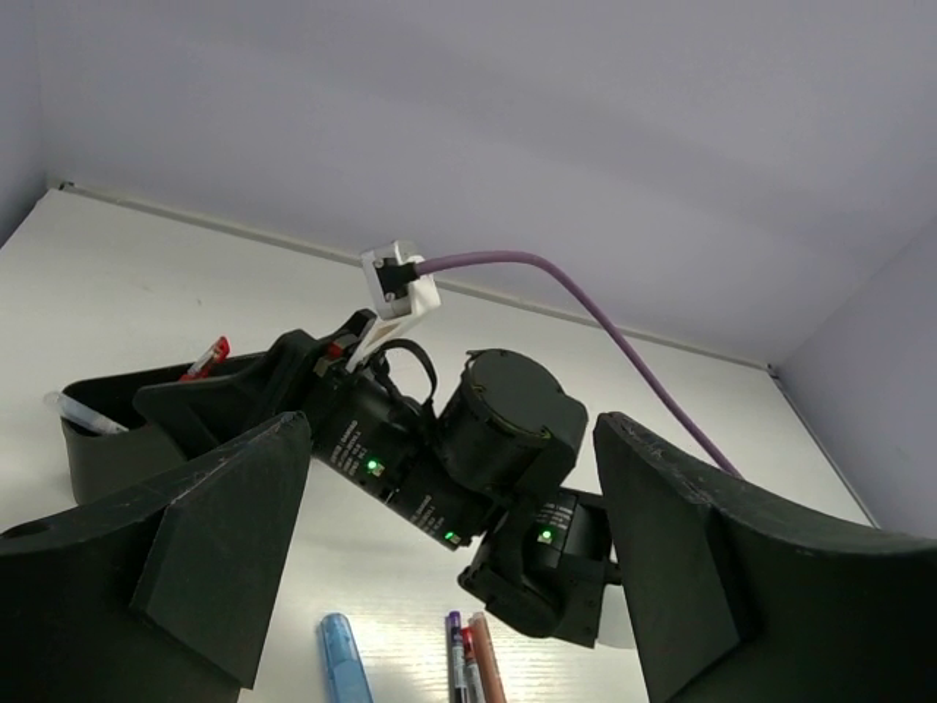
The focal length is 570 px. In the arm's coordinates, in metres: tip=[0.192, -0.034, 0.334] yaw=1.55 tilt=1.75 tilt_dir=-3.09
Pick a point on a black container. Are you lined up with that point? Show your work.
Black container: pixel (106, 462)
Spot straight below the gripper: below the picture
Offset right in the picture ≈ -0.150 m
Offset up in the picture ≈ 0.138 m
Picture right, in the arm's axes = (cos(yaw), sin(yaw)) = (cos(1.55), sin(1.55)) = (0.021, 1.000)
Picture up, in the arm's axes = (-sin(yaw), cos(yaw)) = (-1.000, 0.021)
Move = offset right × picture right + offset up × picture up = -0.150 × (0.021, 1.000) + 0.138 × (-1.000, 0.021) = (-0.141, -0.147) m
New position = tip + move = (0.192, -0.034) + (-0.141, -0.147) = (0.051, -0.181) m
Distance to move = √((-0.141)² + (-0.147)²) = 0.204 m
Lined up (within 0.02 m)? 0.204 ≥ 0.02, so no
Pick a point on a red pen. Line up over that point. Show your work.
Red pen: pixel (220, 350)
Spot straight below the gripper: below the picture
Offset right in the picture ≈ -0.108 m
Offset up in the picture ≈ 0.216 m
Picture right, in the arm's axes = (cos(yaw), sin(yaw)) = (cos(1.55), sin(1.55)) = (0.021, 1.000)
Picture up, in the arm's axes = (-sin(yaw), cos(yaw)) = (-1.000, 0.021)
Move = offset right × picture right + offset up × picture up = -0.108 × (0.021, 1.000) + 0.216 × (-1.000, 0.021) = (-0.218, -0.103) m
New position = tip + move = (0.192, -0.034) + (-0.218, -0.103) = (-0.026, -0.137) m
Distance to move = √((-0.218)² + (-0.103)²) = 0.241 m
Already lined up (within 0.02 m)? 0.241 ≥ 0.02, so no
